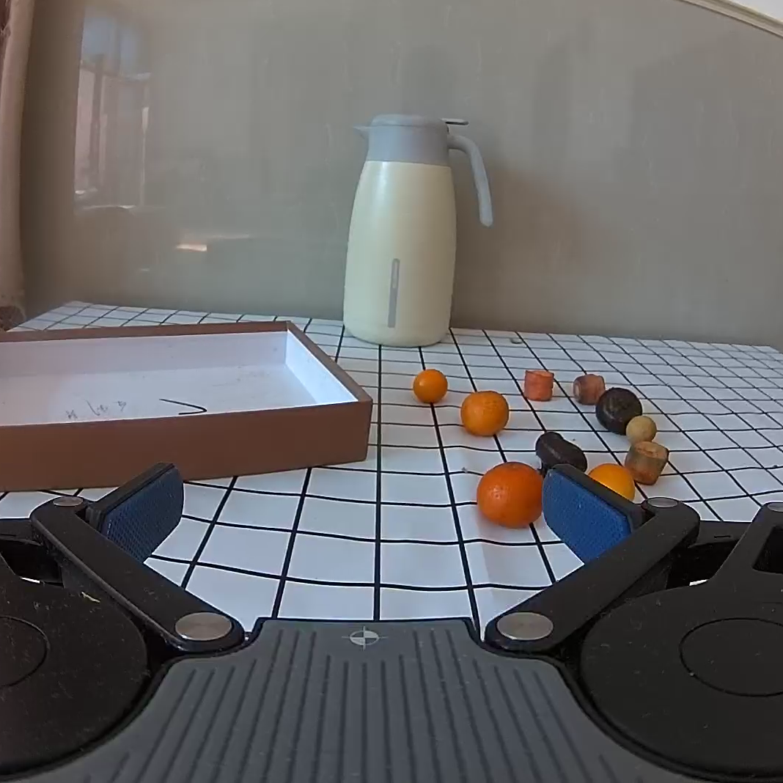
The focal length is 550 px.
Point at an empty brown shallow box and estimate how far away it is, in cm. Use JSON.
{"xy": [131, 444], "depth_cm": 31.6}
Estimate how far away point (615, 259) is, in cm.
75.2
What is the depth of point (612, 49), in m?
0.674
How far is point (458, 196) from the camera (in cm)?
73.7
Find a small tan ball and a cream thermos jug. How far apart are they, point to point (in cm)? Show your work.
Small tan ball: at (641, 429), depth ≈ 41.3 cm
Cream thermos jug: at (402, 234), depth ≈ 62.0 cm
Gap in the image plane ≈ 27.0 cm
Depth gap = 62.0 − 41.3 = 20.7 cm
Total distance = √(gap in the image plane² + depth gap²) = √(27.0² + 20.7²) = 34.0 cm
